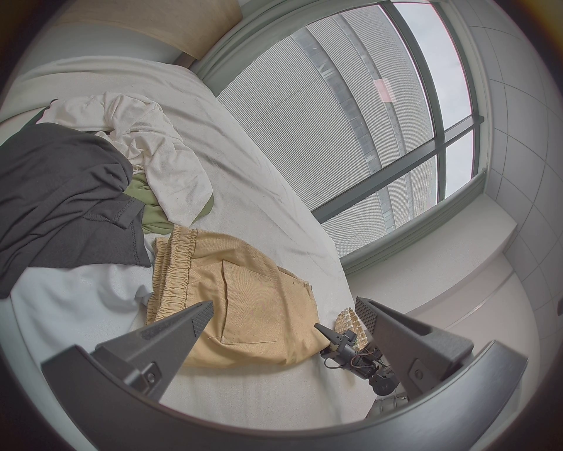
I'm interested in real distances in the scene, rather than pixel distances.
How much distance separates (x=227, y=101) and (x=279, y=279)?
118.8cm

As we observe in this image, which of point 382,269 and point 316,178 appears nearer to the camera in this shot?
point 316,178

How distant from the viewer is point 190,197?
0.809ft

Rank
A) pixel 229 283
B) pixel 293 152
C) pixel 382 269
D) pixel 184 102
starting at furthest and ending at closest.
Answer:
pixel 382 269 > pixel 293 152 > pixel 184 102 > pixel 229 283

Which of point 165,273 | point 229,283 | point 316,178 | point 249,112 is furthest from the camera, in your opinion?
point 316,178

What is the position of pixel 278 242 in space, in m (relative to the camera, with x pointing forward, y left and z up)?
(0.495, 0.008, -0.054)

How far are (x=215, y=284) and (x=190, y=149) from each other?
272 millimetres

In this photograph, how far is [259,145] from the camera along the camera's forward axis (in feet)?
3.611

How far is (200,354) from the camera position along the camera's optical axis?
12.2 centimetres

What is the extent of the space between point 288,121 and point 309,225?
2.596ft

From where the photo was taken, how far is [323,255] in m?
0.910

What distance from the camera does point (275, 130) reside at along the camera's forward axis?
1.041m

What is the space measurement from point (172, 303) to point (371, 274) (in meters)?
2.200

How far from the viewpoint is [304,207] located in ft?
4.032

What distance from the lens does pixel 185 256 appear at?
16.9 centimetres

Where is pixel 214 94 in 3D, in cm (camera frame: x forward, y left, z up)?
(74.3, 43.3, 85.0)

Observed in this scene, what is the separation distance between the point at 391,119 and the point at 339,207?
0.962 meters

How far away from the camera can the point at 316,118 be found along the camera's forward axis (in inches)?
39.11

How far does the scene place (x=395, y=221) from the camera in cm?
156.9

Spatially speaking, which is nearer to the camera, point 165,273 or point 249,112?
point 165,273

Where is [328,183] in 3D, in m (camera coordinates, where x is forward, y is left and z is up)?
(1.359, -0.447, 0.395)

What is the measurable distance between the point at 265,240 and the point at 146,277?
0.325 meters

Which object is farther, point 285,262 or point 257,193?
point 257,193
